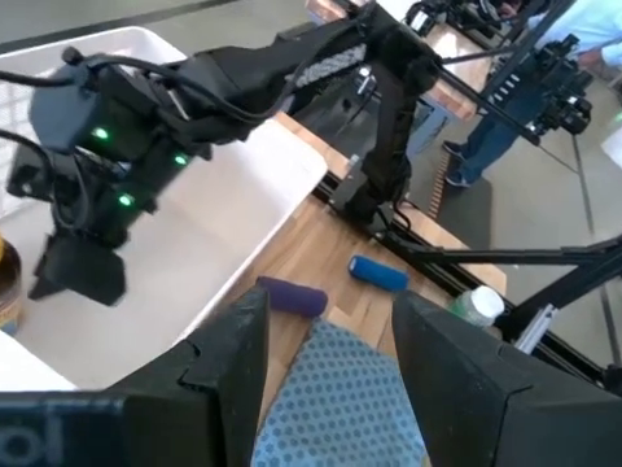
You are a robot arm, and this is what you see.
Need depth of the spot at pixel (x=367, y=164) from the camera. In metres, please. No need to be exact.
0.76 metres.
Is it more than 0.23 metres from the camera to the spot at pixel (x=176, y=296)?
Yes.
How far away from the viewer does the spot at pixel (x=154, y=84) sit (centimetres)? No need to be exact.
33 centimetres.
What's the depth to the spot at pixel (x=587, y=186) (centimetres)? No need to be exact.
436 centimetres.
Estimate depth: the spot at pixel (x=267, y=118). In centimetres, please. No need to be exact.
38 centimetres.
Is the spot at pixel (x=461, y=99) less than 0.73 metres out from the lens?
No.
